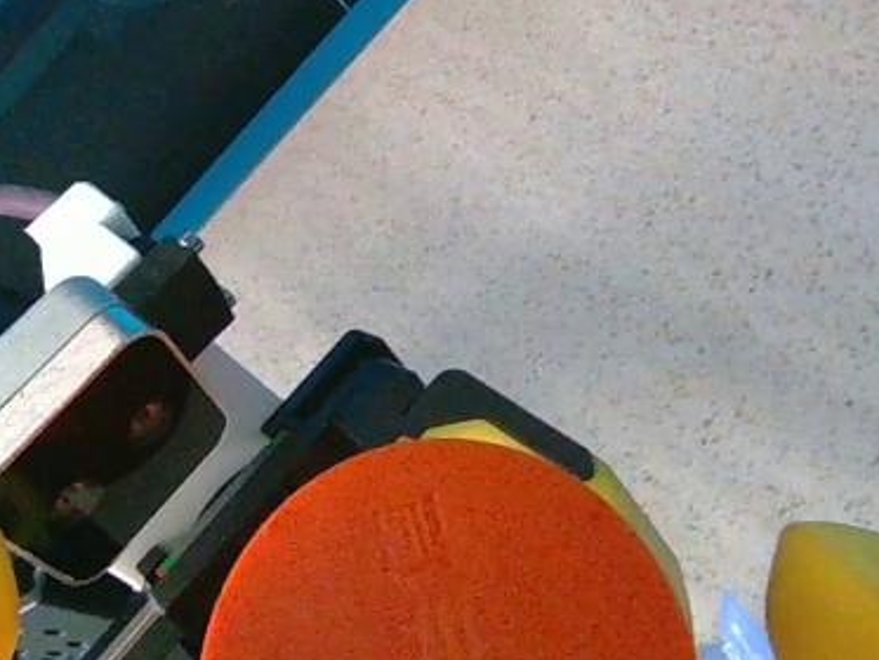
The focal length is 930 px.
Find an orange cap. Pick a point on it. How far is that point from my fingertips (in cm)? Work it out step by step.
Where the fingertips would meet: at (389, 571), depth: about 9.3 cm
Orange cap: at (444, 614), depth: about 8.5 cm
Forward = object depth - fingertip depth = 8.5 - 9.3 = -0.8 cm
Right of the fingertips: about 0.5 cm
Down from the fingertips: about 0.1 cm
Total distance = sqrt(forward^2 + right^2 + down^2) = sqrt((-0.8)^2 + 0.5^2 + 0.1^2) = 0.9 cm
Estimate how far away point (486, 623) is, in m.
0.08
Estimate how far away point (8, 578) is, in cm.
9.3
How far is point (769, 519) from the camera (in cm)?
40.2
